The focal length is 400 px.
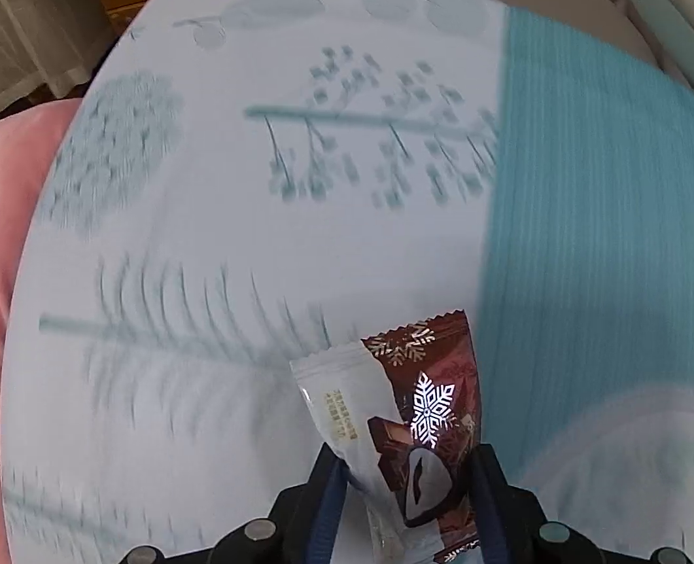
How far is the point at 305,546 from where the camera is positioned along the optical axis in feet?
0.213

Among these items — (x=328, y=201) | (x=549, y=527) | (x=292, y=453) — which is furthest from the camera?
(x=328, y=201)

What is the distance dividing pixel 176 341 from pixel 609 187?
0.186 m

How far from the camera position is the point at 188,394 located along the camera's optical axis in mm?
127

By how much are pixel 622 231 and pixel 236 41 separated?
0.640 ft

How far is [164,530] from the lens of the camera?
0.115 m

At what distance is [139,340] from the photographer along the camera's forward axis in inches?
5.17

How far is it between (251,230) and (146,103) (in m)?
0.090

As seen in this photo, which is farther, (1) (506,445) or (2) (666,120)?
(2) (666,120)

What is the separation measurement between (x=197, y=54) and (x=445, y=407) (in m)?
0.187

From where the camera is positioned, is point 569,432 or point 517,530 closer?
point 517,530

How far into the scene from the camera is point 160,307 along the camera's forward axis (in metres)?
0.134

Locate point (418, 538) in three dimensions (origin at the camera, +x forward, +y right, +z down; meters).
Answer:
(0.095, 0.019, 0.071)

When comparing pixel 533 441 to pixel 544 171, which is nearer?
pixel 533 441

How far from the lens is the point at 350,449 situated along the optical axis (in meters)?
0.099

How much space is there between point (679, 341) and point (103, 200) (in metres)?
0.256

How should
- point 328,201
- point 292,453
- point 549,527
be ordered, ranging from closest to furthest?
point 549,527 → point 292,453 → point 328,201

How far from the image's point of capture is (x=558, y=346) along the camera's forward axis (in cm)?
13.1

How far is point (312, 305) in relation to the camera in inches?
5.28

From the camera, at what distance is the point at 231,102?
0.155m

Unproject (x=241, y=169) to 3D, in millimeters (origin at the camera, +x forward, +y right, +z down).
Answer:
(146, -41, -43)

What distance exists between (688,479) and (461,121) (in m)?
0.191

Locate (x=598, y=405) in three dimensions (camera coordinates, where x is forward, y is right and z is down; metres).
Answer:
(0.126, 0.095, 0.044)
